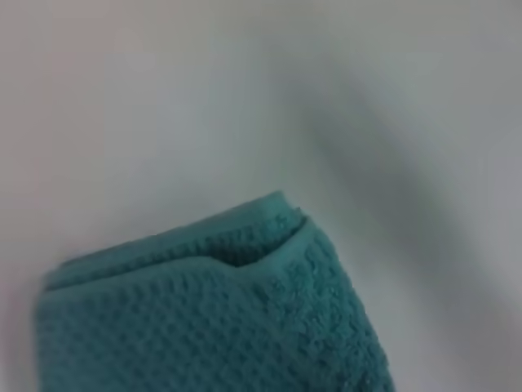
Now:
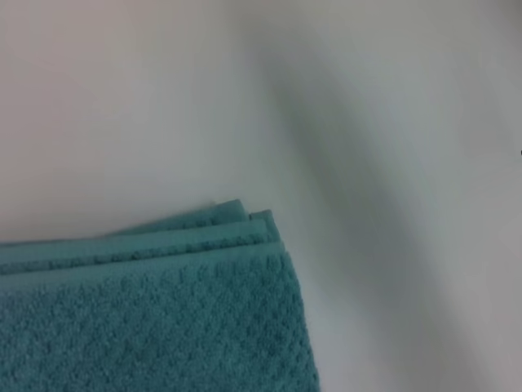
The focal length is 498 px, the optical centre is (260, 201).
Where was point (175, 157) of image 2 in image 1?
[201, 164]
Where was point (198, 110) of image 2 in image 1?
[216, 125]
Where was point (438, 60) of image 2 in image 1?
[424, 53]
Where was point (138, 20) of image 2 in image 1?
[162, 61]
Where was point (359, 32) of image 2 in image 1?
[347, 40]
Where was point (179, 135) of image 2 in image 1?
[203, 147]
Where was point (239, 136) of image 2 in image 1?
[251, 142]
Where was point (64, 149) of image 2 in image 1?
[116, 168]
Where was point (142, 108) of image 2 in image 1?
[172, 129]
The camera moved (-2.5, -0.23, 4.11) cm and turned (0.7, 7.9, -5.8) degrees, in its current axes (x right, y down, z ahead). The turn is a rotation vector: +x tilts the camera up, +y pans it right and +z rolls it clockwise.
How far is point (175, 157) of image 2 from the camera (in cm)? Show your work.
Same point in image 1: (201, 164)
Lens distortion: small
Without the rotation = (201, 164) rotated by (-0.7, -7.9, 5.8) degrees = (134, 160)
Parallax in x = 134 - 175 = -41 px
Pixels from centre = 134 - 260 = -126 px
Depth = (focal length * move right - pixels from centre * move ahead) / parallax = (498 * (-2.5) - (-126) * 4.11) / (-41) = (-1245 - (-517.86)) / (-41) = -727.14 / (-41) = 17.7 cm
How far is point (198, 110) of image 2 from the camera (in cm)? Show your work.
Same point in image 1: (216, 125)
Lens distortion: small
Without the rotation = (216, 125) rotated by (-0.7, -7.9, 5.8) degrees = (154, 122)
Parallax in x = 154 - 198 = -44 px
Pixels from centre = 154 - 260 = -106 px
Depth = (focal length * move right - pixels from centre * move ahead) / parallax = (498 * (-2.5) - (-106) * 4.11) / (-44) = (-1245 - (-435.66)) / (-44) = -809.34 / (-44) = 18.4 cm
